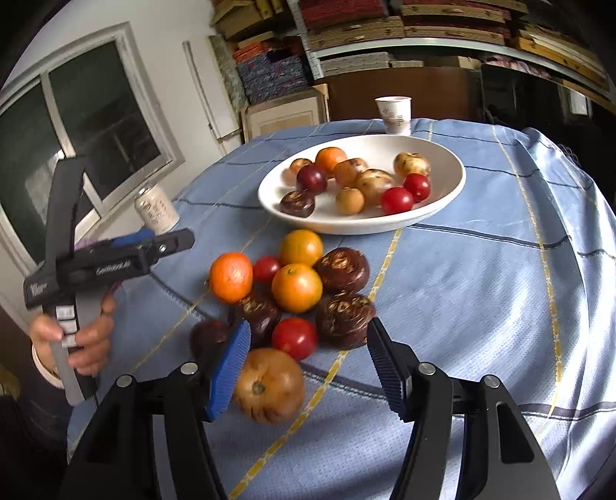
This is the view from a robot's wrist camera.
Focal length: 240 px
Question: Work out how much farther the surface at <279, 177> lies from the camera than the surface at <120, 266> does.
[A] 34.7 cm [B] 20.8 cm [C] 12.5 cm
Answer: [B] 20.8 cm

Question: Give the depth of the surface at <198, 423> relative to the camera.
[A] 5.0 cm [B] 10.9 cm
Answer: [A] 5.0 cm

Question: Give me the direct distance from the surface at <500, 307> to the surface at <120, 266>.
[A] 13.1 cm [B] 6.4 cm [C] 3.1 cm [D] 27.1 cm
Answer: [D] 27.1 cm

Question: Depth reading at the surface at <500, 307>?
[A] 54.2 cm [B] 13.3 cm [C] 26.9 cm
Answer: [B] 13.3 cm

Question: The surface at <277, 175> — depth?
[A] 32.7 cm [B] 47.0 cm
Answer: [A] 32.7 cm

Question: Distance from camera: which is greater, the surface at <248, 249> or the surface at <509, 308>?
[A] the surface at <248, 249> [B] the surface at <509, 308>
Answer: [A] the surface at <248, 249>

